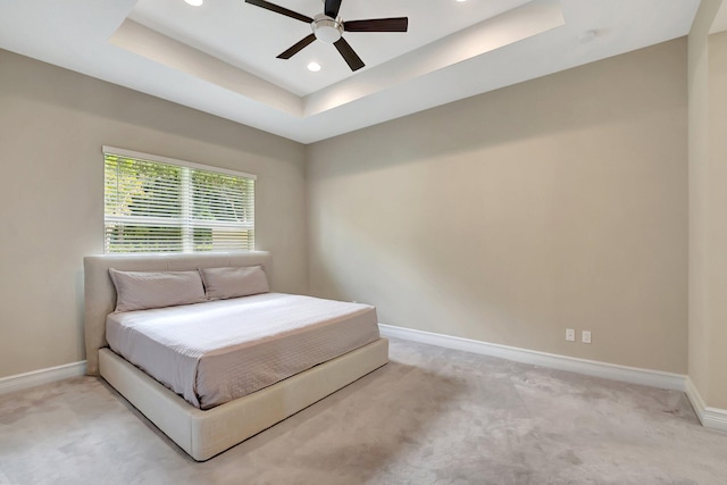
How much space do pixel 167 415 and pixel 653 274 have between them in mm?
3753

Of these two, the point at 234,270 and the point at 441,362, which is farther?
the point at 234,270

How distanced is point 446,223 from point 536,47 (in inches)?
72.3

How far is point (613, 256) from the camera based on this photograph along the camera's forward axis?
2.80 meters

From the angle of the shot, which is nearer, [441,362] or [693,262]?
[693,262]

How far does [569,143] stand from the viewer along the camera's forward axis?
9.81ft

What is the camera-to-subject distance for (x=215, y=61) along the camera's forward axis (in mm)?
3236

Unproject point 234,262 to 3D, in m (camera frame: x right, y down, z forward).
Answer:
(-1.65, 0.26, 4.09)

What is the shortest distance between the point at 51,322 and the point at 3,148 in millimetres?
1521

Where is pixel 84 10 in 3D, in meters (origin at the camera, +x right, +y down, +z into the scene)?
(-1.95, -1.62, 2.24)

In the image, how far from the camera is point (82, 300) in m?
3.04

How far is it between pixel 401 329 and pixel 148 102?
3930 mm

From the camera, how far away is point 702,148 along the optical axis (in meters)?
2.18

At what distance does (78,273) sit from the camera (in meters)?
3.02

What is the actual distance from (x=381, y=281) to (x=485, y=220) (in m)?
1.59

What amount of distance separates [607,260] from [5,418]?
15.7 ft

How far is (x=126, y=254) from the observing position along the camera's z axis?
3.23 metres

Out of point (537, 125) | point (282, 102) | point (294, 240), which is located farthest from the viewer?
point (294, 240)

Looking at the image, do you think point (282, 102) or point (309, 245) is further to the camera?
point (309, 245)

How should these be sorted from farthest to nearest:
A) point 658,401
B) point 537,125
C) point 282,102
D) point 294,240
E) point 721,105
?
1. point 294,240
2. point 282,102
3. point 537,125
4. point 658,401
5. point 721,105

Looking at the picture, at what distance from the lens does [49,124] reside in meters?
2.87

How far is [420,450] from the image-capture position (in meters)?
1.88

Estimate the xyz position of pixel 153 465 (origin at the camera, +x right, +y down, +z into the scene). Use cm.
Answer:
(-114, 121, 173)
